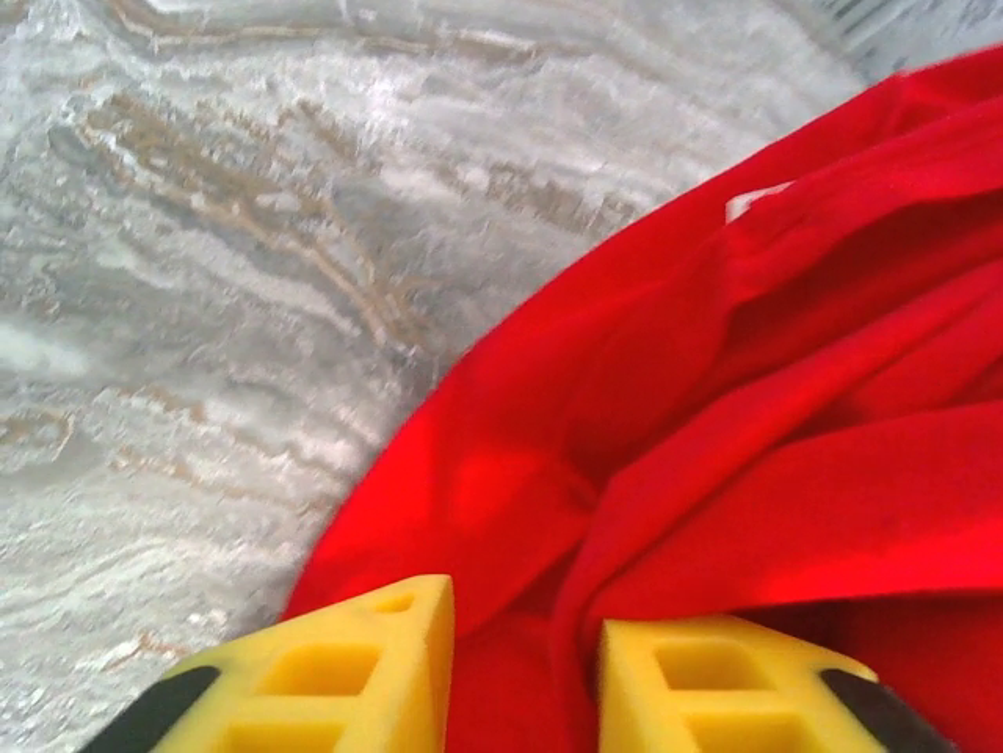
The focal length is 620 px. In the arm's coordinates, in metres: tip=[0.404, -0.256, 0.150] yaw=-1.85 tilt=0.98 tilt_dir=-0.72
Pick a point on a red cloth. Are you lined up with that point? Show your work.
Red cloth: at (691, 466)
Where the gripper would land if it went straight down: (300, 622)
Gap right in the image ≈ 0.009 m
Gap up in the image ≈ 0.017 m
Image right, in the arm's axes = (cos(yaw), sin(yaw)) = (cos(-1.85), sin(-1.85)) = (-0.276, -0.961)
Image up, in the arm's axes = (-sin(yaw), cos(yaw)) = (0.961, -0.276)
Move = gap right × image right + gap up × image up = 0.009 × (-0.276, -0.961) + 0.017 × (0.961, -0.276) = (0.014, -0.013) m
Target = tip + move = (0.404, -0.256) + (0.014, -0.013) = (0.418, -0.269) m
Length of the move = √(0.014² + (-0.013)²) = 0.019 m
Lined up (within 0.02 m)? 0.019 < 0.02, so yes
